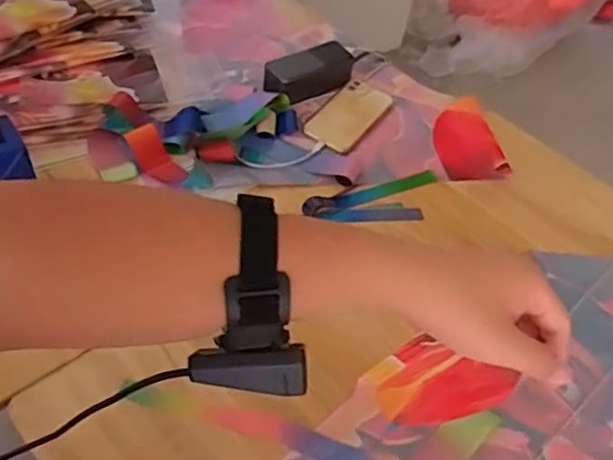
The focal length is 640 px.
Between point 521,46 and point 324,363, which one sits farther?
point 521,46

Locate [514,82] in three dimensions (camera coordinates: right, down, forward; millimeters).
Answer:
(602, -428, 1860)

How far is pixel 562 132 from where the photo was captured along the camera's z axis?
178.2 centimetres

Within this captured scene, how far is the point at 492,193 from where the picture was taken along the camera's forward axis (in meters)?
0.85

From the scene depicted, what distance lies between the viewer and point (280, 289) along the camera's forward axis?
0.35 m

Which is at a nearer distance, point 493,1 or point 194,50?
point 194,50

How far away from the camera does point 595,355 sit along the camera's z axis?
69.4cm

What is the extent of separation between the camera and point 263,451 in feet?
1.92

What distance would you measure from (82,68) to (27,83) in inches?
2.86

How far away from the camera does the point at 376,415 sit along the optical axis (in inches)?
24.63

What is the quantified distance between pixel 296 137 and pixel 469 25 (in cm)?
124.5

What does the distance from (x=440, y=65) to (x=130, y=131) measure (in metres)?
1.28

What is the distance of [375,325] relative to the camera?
2.111ft

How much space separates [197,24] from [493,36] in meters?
1.15

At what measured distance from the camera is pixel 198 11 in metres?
1.01

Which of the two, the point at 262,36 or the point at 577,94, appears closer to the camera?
the point at 262,36

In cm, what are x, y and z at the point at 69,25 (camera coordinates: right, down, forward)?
(-31.9, -27.5, 86.4)

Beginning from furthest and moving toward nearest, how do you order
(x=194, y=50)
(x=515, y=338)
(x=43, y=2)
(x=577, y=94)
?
(x=577, y=94)
(x=194, y=50)
(x=43, y=2)
(x=515, y=338)

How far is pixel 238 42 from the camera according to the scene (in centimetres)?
100.8

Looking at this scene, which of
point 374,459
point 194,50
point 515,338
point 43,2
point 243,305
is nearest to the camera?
point 243,305

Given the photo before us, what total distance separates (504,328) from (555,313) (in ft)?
0.17

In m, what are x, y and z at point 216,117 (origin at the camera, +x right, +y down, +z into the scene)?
(-0.120, -0.149, 0.854)

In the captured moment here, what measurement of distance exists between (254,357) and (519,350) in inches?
6.31
